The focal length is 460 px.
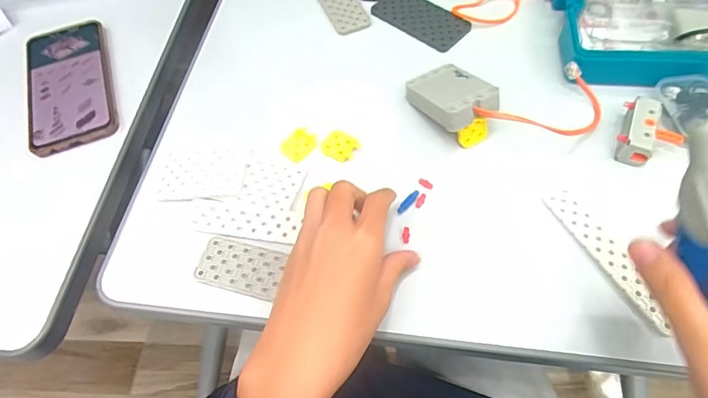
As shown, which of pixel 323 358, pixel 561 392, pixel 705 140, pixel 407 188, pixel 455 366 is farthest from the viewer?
pixel 561 392

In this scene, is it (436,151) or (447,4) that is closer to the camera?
(436,151)

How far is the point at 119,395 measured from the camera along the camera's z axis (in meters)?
0.895

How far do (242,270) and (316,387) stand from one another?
0.125m

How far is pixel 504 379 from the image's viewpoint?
418 mm

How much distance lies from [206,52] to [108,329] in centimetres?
75.0

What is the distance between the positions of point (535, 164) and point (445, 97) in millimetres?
93

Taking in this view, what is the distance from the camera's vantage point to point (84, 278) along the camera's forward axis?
0.363m

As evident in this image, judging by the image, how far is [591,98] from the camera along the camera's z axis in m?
0.401

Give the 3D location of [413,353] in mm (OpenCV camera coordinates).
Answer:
(58, 149, 443)

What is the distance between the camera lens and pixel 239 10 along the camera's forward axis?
0.494 meters

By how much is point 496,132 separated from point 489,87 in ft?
0.149

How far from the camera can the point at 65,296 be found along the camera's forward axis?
0.341 m

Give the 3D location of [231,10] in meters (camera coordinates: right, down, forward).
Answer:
(-0.134, -0.207, 0.496)

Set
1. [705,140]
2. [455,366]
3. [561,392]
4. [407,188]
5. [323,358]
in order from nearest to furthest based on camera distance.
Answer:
[705,140] < [323,358] < [407,188] < [455,366] < [561,392]

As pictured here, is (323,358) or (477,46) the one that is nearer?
(323,358)

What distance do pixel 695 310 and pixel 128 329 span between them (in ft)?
3.340

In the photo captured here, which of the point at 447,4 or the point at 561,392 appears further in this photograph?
the point at 561,392

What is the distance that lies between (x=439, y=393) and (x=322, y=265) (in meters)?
0.234

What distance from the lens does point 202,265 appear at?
345 mm

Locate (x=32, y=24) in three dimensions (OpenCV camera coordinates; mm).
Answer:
(-356, -193, 505)

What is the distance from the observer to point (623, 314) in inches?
12.11

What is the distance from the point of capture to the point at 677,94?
0.381 meters
